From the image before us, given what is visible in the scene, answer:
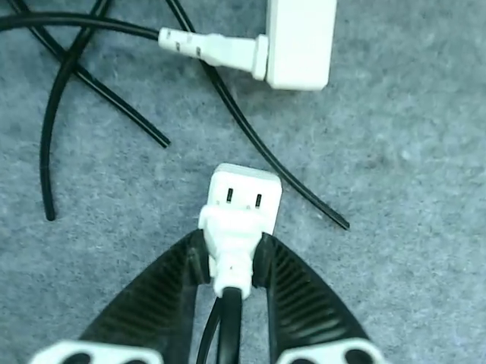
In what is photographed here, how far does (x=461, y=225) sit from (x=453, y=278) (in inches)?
1.07

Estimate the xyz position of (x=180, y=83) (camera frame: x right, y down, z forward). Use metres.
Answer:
(-0.029, -0.040, 0.140)

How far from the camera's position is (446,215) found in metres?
0.15

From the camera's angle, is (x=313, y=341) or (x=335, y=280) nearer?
(x=313, y=341)

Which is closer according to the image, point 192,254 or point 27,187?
point 192,254

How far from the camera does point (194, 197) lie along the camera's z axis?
0.15m

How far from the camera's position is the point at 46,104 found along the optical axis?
0.478 feet

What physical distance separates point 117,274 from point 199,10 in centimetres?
12.6

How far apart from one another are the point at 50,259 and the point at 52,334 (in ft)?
0.15

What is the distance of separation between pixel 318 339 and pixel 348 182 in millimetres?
82

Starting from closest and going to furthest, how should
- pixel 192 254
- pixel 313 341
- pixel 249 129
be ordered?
pixel 313 341 < pixel 192 254 < pixel 249 129

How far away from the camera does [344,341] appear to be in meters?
0.08

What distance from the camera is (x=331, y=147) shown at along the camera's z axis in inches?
5.71

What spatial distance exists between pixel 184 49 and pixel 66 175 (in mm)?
83

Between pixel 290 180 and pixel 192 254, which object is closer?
pixel 192 254

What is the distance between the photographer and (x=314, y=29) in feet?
0.34

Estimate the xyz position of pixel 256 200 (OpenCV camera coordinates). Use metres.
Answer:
(0.002, 0.007, 0.136)

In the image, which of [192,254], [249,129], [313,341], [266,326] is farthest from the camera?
[266,326]

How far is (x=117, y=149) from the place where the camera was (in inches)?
5.91

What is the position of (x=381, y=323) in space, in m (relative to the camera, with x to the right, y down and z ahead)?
(0.064, 0.070, 0.171)

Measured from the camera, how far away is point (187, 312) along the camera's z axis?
97 mm

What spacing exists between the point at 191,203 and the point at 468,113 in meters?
0.12

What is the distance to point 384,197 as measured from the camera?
151mm
